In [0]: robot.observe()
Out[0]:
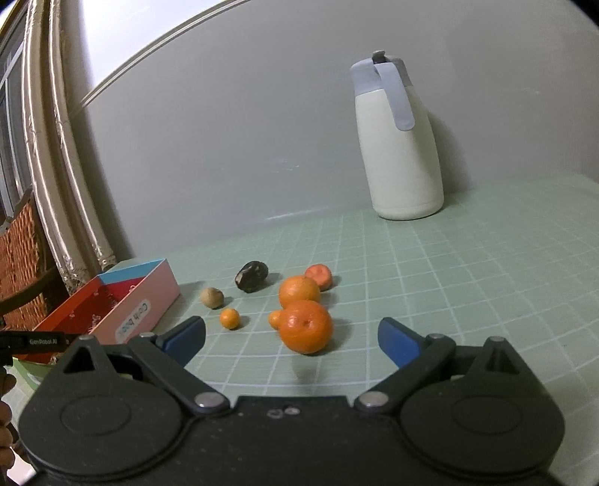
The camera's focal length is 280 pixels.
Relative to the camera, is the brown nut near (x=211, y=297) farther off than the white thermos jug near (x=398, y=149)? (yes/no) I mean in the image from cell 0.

No

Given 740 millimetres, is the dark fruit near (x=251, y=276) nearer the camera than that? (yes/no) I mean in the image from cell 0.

Yes

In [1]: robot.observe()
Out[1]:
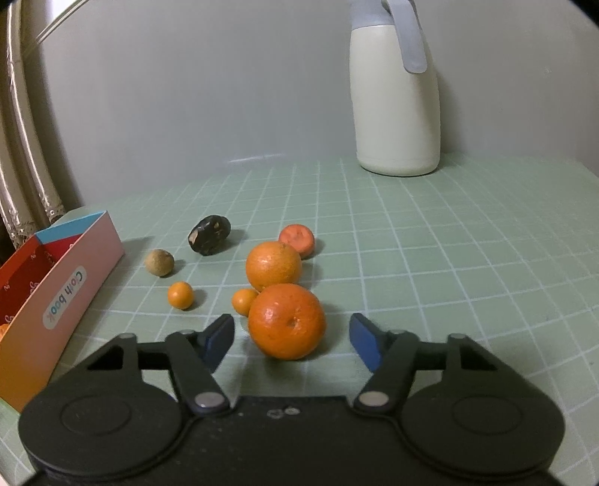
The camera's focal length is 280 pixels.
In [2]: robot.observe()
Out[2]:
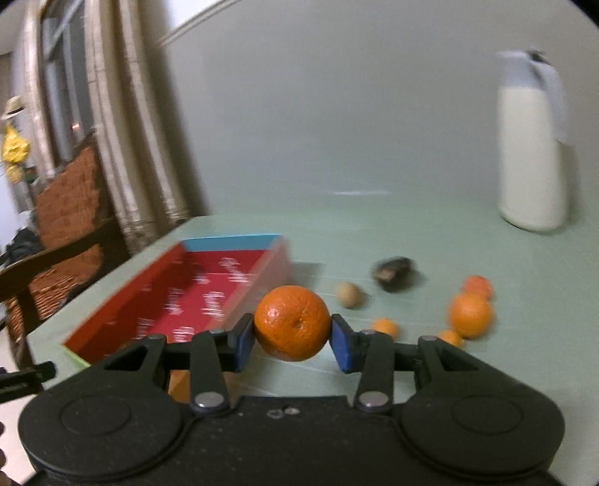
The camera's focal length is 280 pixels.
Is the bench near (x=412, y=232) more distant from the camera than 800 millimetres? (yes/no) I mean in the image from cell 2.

No

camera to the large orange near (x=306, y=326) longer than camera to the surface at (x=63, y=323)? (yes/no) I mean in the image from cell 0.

No

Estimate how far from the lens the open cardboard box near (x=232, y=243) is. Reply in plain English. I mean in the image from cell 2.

Its depth is about 364 millimetres.

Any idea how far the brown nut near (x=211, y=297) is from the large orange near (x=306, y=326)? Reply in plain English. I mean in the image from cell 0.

It's about 158 millimetres.

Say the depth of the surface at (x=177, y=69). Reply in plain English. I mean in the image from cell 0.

The camera is 520 millimetres from the surface at (x=177, y=69).

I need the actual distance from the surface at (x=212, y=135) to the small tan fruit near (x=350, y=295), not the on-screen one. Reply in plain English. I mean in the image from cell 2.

Around 581 millimetres.

